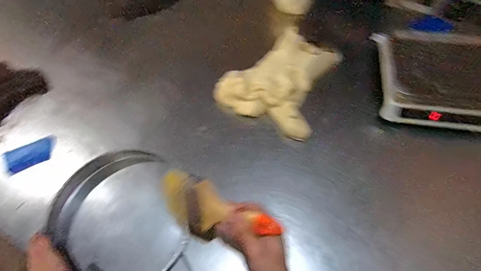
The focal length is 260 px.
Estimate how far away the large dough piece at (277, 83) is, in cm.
76.8
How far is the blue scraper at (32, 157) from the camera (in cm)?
70.6
